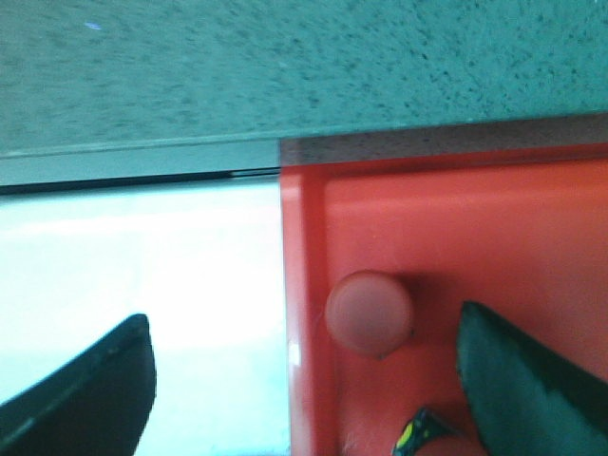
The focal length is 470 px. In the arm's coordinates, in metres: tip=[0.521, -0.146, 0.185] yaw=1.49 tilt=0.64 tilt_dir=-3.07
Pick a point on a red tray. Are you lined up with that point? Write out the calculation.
Red tray: at (509, 237)
Going straight down, the gripper lands at: (334, 346)
Gap right in the image ≈ 0.097 m
Gap up in the image ≈ 0.058 m
Image right, in the arm's axes = (cos(yaw), sin(yaw)) = (cos(1.49), sin(1.49)) = (0.081, 0.997)
Image up, in the arm's axes = (-sin(yaw), cos(yaw)) = (-0.997, 0.081)
Move = gap right · image right + gap up · image up = 0.097 · (0.081, 0.997) + 0.058 · (-0.997, 0.081) = (-0.050, 0.101) m
Goal = tip + move = (0.521, -0.146) + (-0.050, 0.101) = (0.471, -0.045) m
Distance to move = √((-0.050)² + 0.101²) = 0.113 m
Lined up (within 0.02 m)? 0.113 ≥ 0.02, so no
